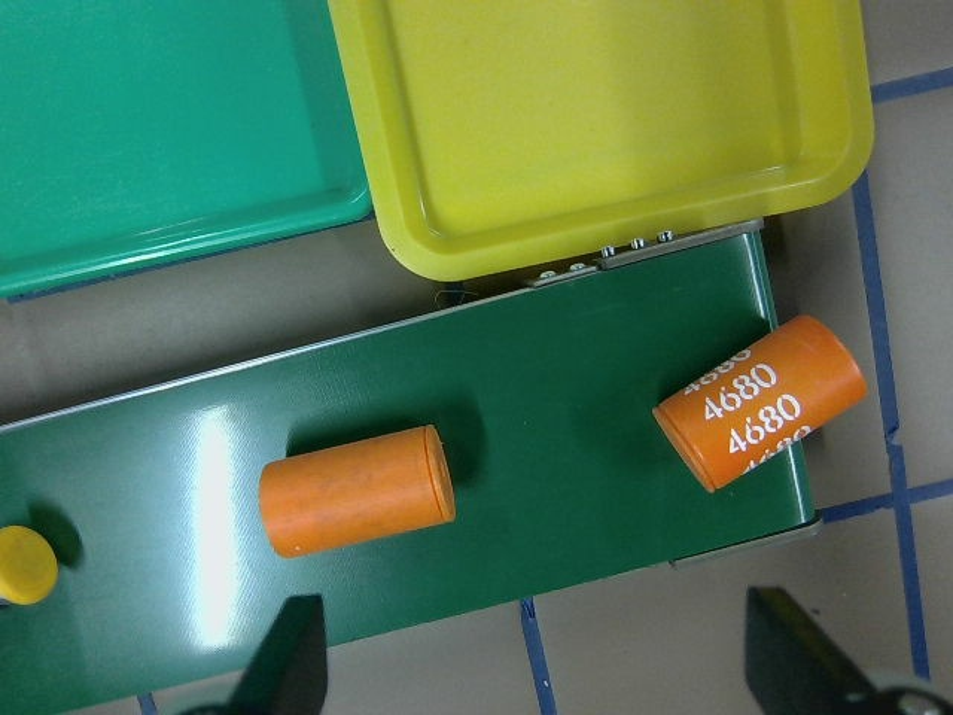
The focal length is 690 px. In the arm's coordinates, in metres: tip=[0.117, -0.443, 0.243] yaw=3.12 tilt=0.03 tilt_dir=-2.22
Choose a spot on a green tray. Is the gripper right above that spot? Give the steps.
Green tray: at (538, 383)
Spot straight below the gripper: (498, 442)
Offset right in the image ≈ 0.020 m
Offset up in the image ≈ 0.029 m
Image right, in the arm's axes = (cos(yaw), sin(yaw)) = (cos(3.12), sin(3.12)) = (-1.000, 0.022)
Image up, in the arm's axes = (-sin(yaw), cos(yaw)) = (-0.022, -1.000)
Move = offset right × image right + offset up × image up = 0.020 × (-1.000, 0.022) + 0.029 × (-0.022, -1.000) = (-0.021, -0.029) m
Goal = tip + move = (0.117, -0.443) + (-0.021, -0.029) = (0.096, -0.472) m
Distance to move = √((-0.021)² + (-0.029)²) = 0.036 m
Lined up (within 0.02 m)? 0.036 ≥ 0.02, so no
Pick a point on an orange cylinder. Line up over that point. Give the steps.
Orange cylinder: at (789, 383)
Spot straight below the gripper: (498, 442)
Offset right in the image ≈ 0.133 m
Offset up in the image ≈ 0.030 m
Image right, in the arm's axes = (cos(yaw), sin(yaw)) = (cos(3.12), sin(3.12)) = (-1.000, 0.022)
Image up, in the arm's axes = (-sin(yaw), cos(yaw)) = (-0.022, -1.000)
Move = offset right × image right + offset up × image up = 0.133 × (-1.000, 0.022) + 0.030 × (-0.022, -1.000) = (-0.134, -0.027) m
Goal = tip + move = (0.117, -0.443) + (-0.134, -0.027) = (-0.017, -0.470) m
Distance to move = √((-0.134)² + (-0.027)²) = 0.137 m
Lined up to begin with (within 0.02 m)? 0.137 ≥ 0.02, so no
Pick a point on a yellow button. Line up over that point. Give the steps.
Yellow button: at (27, 559)
Spot straight below the gripper: (498, 442)
Offset right in the image ≈ -0.230 m
Offset up in the image ≈ -0.051 m
Image right, in the arm's axes = (cos(yaw), sin(yaw)) = (cos(3.12), sin(3.12)) = (-1.000, 0.022)
Image up, in the arm's axes = (-sin(yaw), cos(yaw)) = (-0.022, -1.000)
Move = offset right × image right + offset up × image up = -0.230 × (-1.000, 0.022) + (-0.051) × (-0.022, -1.000) = (0.231, 0.046) m
Goal = tip + move = (0.117, -0.443) + (0.231, 0.046) = (0.348, -0.397) m
Distance to move = √(0.231² + 0.046²) = 0.236 m
Lined up to begin with (within 0.02 m)? 0.236 ≥ 0.02, so no
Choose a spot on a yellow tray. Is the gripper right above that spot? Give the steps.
Yellow tray: at (533, 130)
Spot straight below the gripper: (498, 442)
Offset right in the image ≈ 0.024 m
Offset up in the image ≈ 0.164 m
Image right, in the arm's axes = (cos(yaw), sin(yaw)) = (cos(3.12), sin(3.12)) = (-1.000, 0.022)
Image up, in the arm's axes = (-sin(yaw), cos(yaw)) = (-0.022, -1.000)
Move = offset right × image right + offset up × image up = 0.024 × (-1.000, 0.022) + 0.164 × (-0.022, -1.000) = (-0.028, -0.163) m
Goal = tip + move = (0.117, -0.443) + (-0.028, -0.163) = (0.089, -0.606) m
Distance to move = √((-0.028)² + (-0.163)²) = 0.165 m
Lined up (within 0.02 m)? 0.165 ≥ 0.02, so no
